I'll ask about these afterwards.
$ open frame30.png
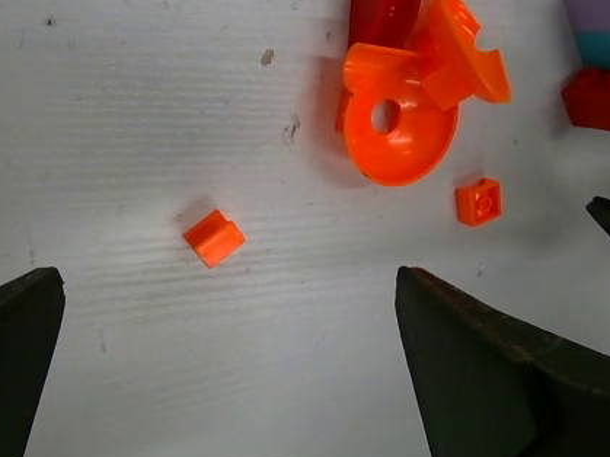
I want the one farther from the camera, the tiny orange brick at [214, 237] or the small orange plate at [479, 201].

The small orange plate.

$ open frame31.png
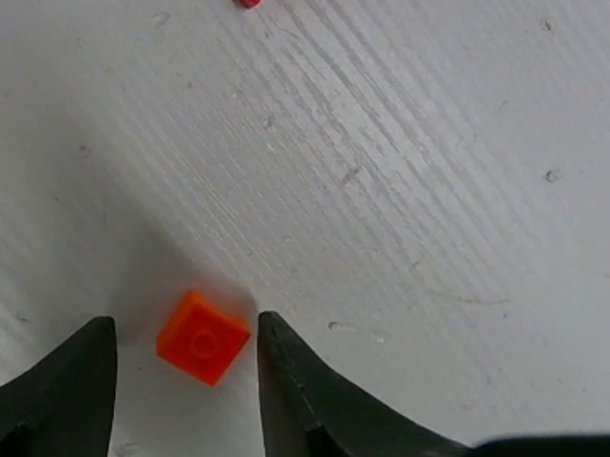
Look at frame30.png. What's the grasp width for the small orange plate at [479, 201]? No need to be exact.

2 centimeters.

